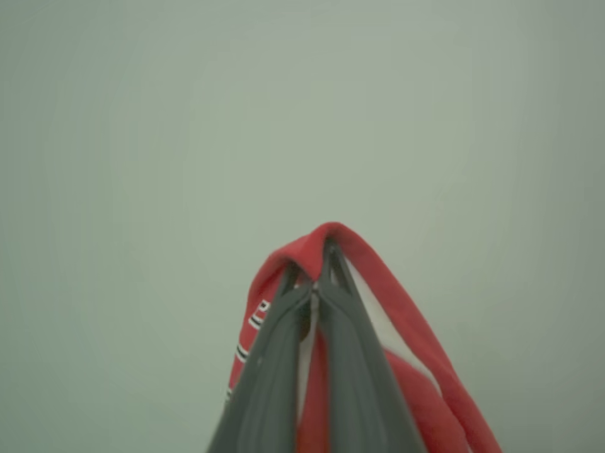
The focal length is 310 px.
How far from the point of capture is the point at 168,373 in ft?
1.646

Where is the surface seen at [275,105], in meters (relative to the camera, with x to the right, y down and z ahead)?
(-0.042, -0.189, 0.487)

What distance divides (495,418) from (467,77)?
0.549 m

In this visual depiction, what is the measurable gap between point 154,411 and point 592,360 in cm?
73.7

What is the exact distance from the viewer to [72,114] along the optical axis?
0.488 meters

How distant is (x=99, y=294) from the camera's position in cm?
51.1

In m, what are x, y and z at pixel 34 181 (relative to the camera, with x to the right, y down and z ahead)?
(-0.449, -0.076, 0.511)

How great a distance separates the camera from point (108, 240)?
0.510m

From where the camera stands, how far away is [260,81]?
48.7 cm

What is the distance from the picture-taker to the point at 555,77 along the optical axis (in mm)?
452

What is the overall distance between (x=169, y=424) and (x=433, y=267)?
1.685ft

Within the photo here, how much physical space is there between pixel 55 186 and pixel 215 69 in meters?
0.333

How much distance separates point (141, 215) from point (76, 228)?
11.7 cm

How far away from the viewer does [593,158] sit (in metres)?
0.456

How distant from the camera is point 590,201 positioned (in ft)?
1.507

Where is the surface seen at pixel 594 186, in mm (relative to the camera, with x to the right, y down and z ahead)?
(464, -65, 458)

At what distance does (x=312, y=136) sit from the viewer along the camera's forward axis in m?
0.484

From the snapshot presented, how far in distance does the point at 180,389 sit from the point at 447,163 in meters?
0.570
